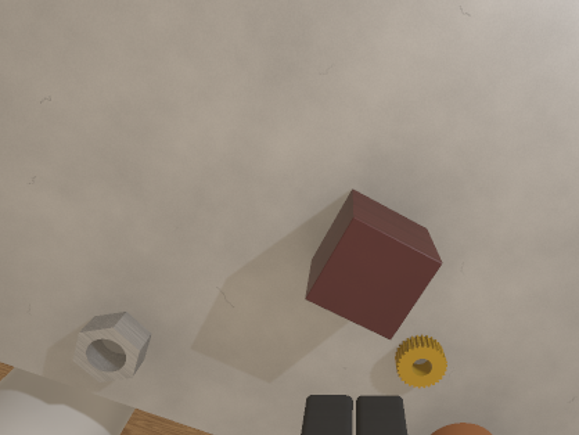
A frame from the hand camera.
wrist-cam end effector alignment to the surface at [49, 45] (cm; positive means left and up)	14.0, 8.9
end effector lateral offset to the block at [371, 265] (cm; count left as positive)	-0.7
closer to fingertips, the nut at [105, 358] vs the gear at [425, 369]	gear
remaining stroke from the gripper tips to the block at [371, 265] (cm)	9.8
